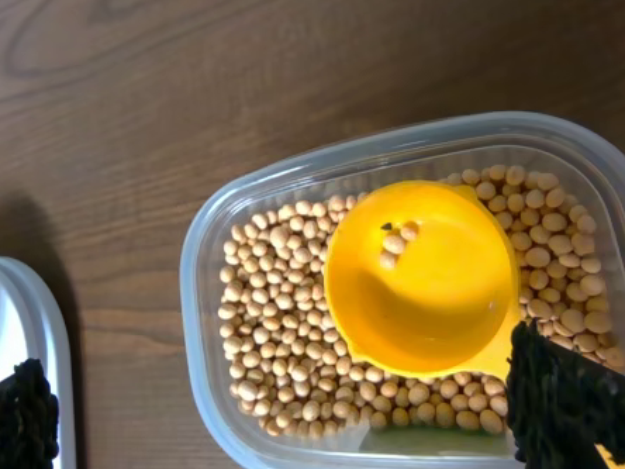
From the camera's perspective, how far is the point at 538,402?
89mm

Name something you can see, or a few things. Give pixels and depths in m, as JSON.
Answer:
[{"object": "bean tub", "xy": [204, 257], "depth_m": 0.188}, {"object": "near-empty scoop", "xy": [423, 279], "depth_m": 0.181}]

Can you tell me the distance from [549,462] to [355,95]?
0.19m

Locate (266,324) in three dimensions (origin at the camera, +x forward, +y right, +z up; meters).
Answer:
(0.187, -0.019, -0.037)

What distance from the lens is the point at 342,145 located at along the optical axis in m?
0.17

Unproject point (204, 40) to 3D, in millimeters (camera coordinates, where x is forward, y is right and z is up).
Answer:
(278, -68, 122)

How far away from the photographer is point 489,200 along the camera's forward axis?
0.17 meters

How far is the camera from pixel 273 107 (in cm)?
25.8

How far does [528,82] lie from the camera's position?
21.2cm

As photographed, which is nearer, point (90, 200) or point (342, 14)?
point (342, 14)

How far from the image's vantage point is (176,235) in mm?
277

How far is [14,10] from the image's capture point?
350mm

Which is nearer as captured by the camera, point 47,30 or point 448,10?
point 448,10

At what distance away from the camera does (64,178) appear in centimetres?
31.7

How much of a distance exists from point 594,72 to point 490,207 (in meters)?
0.09

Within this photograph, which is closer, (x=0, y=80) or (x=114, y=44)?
(x=114, y=44)

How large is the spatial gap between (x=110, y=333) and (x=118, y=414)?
0.05 metres

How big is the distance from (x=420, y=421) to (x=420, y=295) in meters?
0.05
